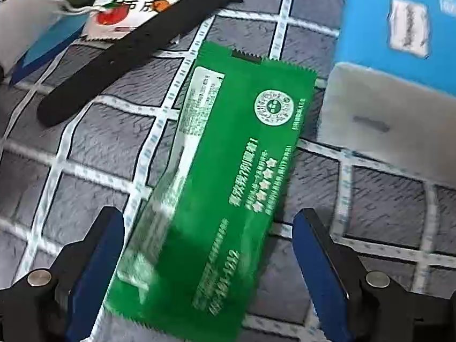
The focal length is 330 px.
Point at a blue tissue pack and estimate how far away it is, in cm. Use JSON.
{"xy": [432, 22], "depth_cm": 9.6}
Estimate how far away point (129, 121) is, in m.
0.155
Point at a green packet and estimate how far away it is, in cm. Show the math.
Pixel: (229, 188)
Edge pixels: (159, 177), (275, 214)
Size in pixels = sqrt((275 - 159)**2 + (214 - 177)**2) = 122 px
Physical size ~ 4.9 cm
Depth = focal length * physical size / size in pixels = 330 * 4.9 / 122 = 13.3 cm
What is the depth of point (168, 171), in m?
0.134
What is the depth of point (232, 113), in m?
0.139
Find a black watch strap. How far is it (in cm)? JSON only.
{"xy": [137, 49], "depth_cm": 17.6}
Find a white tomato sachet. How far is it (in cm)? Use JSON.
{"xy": [137, 6], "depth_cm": 19.3}
